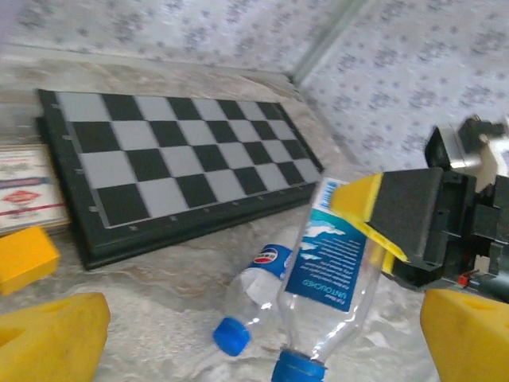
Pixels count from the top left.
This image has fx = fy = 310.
- Looking at the frame, which way is the blue cap near x=294, y=368 from the blue-labelled bottle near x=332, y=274, up or down?
= down
- If a person nudged the blue-labelled bottle into line with the gripper, toward which side of the image would they nudge it?
= left
- As pictured, is the blue cap near x=294, y=368 to the left or the right of the gripper fingers?
= right
- Would the gripper's fingertips pass the blue-labelled bottle on a forward move of 200 mm? Return a boolean.
= true
